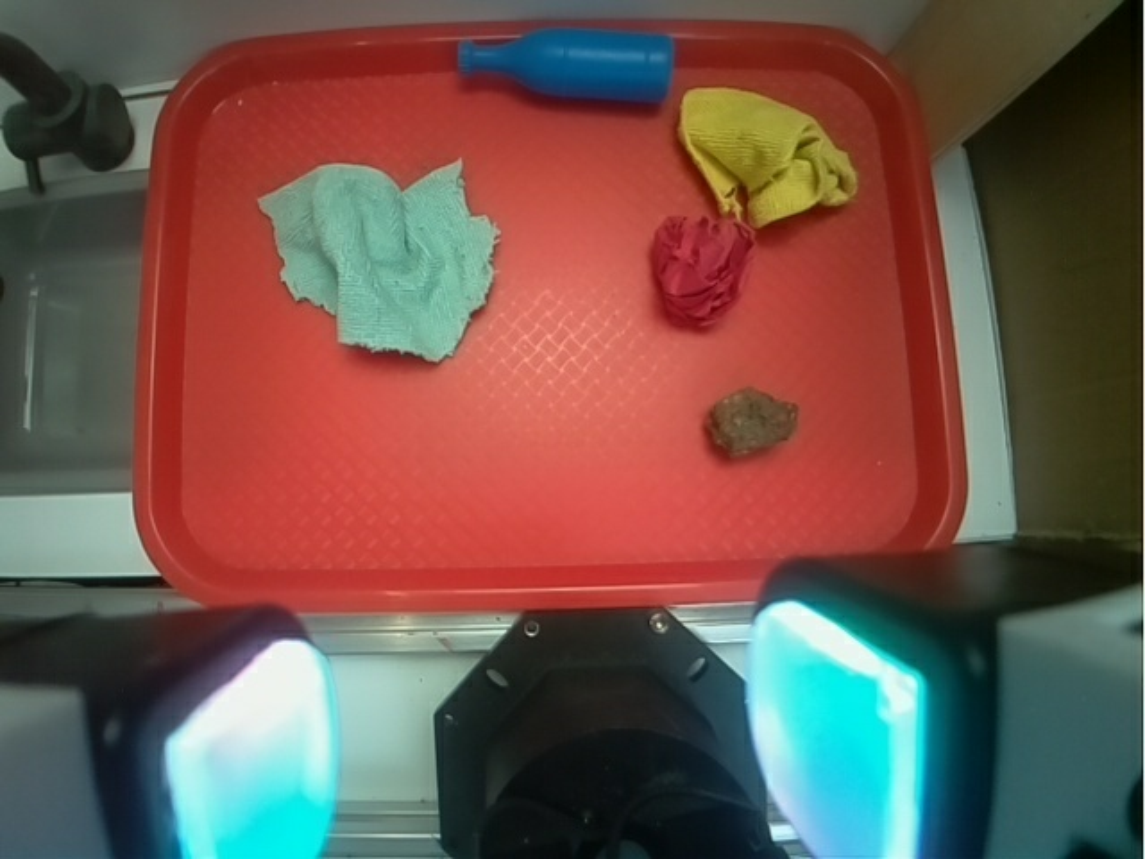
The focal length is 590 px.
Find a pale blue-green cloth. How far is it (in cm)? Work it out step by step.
Location: (385, 251)
Endpoints: (283, 266), (492, 260)
Apparent span = √((492 - 283)² + (266 - 260)²) = 209 px
Real span ≈ 11.4 cm
Distance = focal length × real span / apparent span = 590 × 11.4 / 209 = 32.2 cm
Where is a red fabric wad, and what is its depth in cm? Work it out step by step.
Location: (700, 269)
Endpoints: (682, 327), (709, 218)
Apparent span = √((709 - 682)² + (327 - 218)²) = 112 px
Real span ≈ 5.6 cm
Distance = focal length × real span / apparent span = 590 × 5.6 / 112 = 29.5 cm
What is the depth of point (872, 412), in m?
0.31
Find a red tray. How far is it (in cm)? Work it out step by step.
Location: (537, 484)
Endpoints: (141, 322), (947, 309)
Apparent span = √((947 - 141)² + (322 - 309)²) = 806 px
Real span ≈ 42.6 cm
Distance = focal length × real span / apparent span = 590 × 42.6 / 806 = 31.2 cm
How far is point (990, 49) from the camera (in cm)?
24.9
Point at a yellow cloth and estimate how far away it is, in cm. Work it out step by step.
Location: (763, 154)
Endpoints: (707, 181), (814, 119)
Apparent span = √((814 - 707)² + (181 - 119)²) = 124 px
Real span ≈ 5.8 cm
Distance = focal length × real span / apparent span = 590 × 5.8 / 124 = 27.6 cm
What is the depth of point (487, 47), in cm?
31.4
